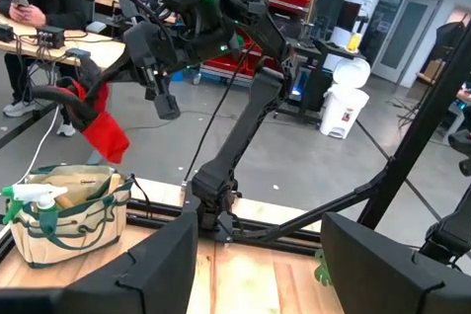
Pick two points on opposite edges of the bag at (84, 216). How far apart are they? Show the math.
Real size ~ 18.8 cm
Endpoints: (15, 216), (125, 216)
Apparent size = 125 - 15 = 110 px
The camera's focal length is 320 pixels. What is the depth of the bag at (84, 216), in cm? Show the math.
Depth = focal length * real size / apparent size = 320 * 18.8 / 110 = 54.7 cm
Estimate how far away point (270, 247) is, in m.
0.780
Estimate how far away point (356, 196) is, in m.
0.701
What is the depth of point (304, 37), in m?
4.059
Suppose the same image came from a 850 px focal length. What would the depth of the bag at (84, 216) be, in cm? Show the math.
Depth = focal length * real size / apparent size = 850 * 18.8 / 110 = 145.3 cm
